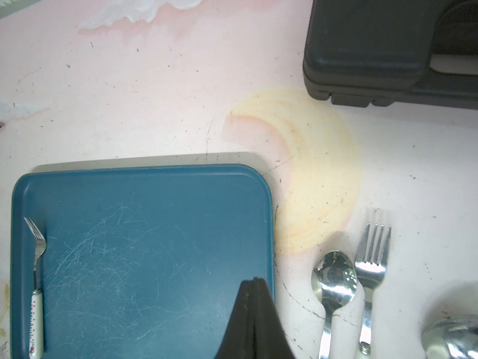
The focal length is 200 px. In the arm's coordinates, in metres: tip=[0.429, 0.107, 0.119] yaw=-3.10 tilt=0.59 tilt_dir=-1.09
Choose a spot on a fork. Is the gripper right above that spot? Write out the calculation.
Fork: pixel (37, 310)
Where the gripper would land: (281, 241)
Offset right in the picture ≈ -0.332 m
Offset up in the picture ≈ -0.110 m
Picture right, in the arm's axes = (cos(yaw), sin(yaw)) = (cos(-3.10), sin(-3.10)) = (-0.999, -0.042)
Picture up, in the arm's axes = (-sin(yaw), cos(yaw)) = (0.042, -0.999)
Move = offset right × picture right + offset up × picture up = -0.332 × (-0.999, -0.042) + (-0.110) × (0.042, -0.999) = (0.327, 0.124) m
Target = tip + move = (0.429, 0.107) + (0.327, 0.124) = (0.756, 0.231) m
Distance to move = √(0.327² + 0.124²) = 0.350 m
Lined up (within 0.02 m)? 0.350 ≥ 0.02, so no
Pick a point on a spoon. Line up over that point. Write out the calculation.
Spoon: pixel (334, 276)
Where the gripper would land: (281, 241)
Offset right in the picture ≈ 0.044 m
Offset up in the picture ≈ -0.017 m
Picture right, in the arm's axes = (cos(yaw), sin(yaw)) = (cos(-3.10), sin(-3.10)) = (-0.999, -0.042)
Picture up, in the arm's axes = (-sin(yaw), cos(yaw)) = (0.042, -0.999)
Move = offset right × picture right + offset up × picture up = 0.044 × (-0.999, -0.042) + (-0.017) × (0.042, -0.999) = (-0.045, 0.015) m
Target = tip + move = (0.429, 0.107) + (-0.045, 0.015) = (0.384, 0.122) m
Distance to move = √((-0.045)² + 0.015²) = 0.047 m
Lined up to begin with (within 0.02 m)? 0.047 ≥ 0.02, so no
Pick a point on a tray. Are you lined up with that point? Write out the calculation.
Tray: pixel (141, 217)
Where the gripper would land: (281, 241)
Offset right in the picture ≈ -0.165 m
Offset up in the picture ≈ 0.014 m
Picture right, in the arm's axes = (cos(yaw), sin(yaw)) = (cos(-3.10), sin(-3.10)) = (-0.999, -0.042)
Picture up, in the arm's axes = (-sin(yaw), cos(yaw)) = (0.042, -0.999)
Move = offset right × picture right + offset up × picture up = -0.165 × (-0.999, -0.042) + 0.014 × (0.042, -0.999) = (0.165, -0.007) m
Target = tip + move = (0.429, 0.107) + (0.165, -0.007) = (0.594, 0.100) m
Distance to move = √(0.165² + (-0.007)²) = 0.165 m
Lined up (within 0.02 m)? 0.165 ≥ 0.02, so no
